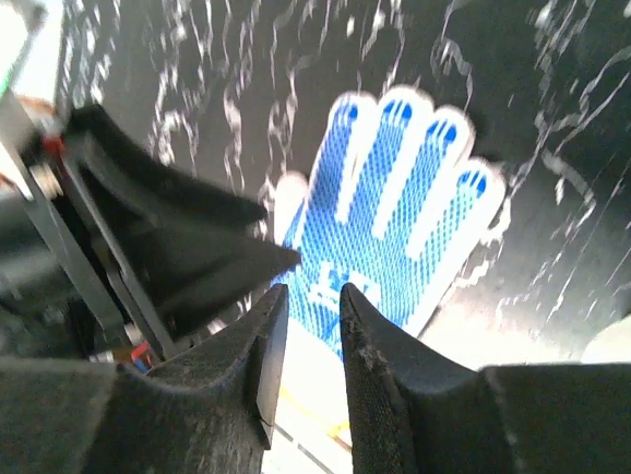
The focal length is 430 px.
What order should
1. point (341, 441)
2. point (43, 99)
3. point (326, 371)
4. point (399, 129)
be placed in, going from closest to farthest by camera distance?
point (399, 129) → point (326, 371) → point (341, 441) → point (43, 99)

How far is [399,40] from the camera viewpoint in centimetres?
26.3

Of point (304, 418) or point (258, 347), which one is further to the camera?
point (304, 418)

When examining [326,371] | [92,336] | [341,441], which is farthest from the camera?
[92,336]

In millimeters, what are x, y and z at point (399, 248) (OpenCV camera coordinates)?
(52, 7, 267)

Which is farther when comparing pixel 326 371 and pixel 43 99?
pixel 43 99

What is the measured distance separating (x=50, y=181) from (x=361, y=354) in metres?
0.147

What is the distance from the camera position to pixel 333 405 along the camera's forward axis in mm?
299

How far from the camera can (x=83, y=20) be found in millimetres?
480

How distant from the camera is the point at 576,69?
209 mm

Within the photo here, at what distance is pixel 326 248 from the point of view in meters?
0.291

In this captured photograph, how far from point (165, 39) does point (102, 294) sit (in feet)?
0.970

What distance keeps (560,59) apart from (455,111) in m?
0.057

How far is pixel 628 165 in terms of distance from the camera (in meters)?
0.200

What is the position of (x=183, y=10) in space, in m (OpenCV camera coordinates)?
(-0.117, -0.202, 0.379)

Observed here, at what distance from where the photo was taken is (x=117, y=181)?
0.165 metres

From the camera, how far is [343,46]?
0.286m

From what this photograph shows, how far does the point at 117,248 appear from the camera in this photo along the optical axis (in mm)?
173

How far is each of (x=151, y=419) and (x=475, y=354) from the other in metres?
0.243

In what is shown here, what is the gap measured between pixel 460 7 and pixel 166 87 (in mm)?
275

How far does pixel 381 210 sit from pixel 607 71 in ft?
0.446

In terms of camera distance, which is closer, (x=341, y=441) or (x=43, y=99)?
(x=341, y=441)

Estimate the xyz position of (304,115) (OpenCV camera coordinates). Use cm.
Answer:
(-0.8, -8.8, 31.1)
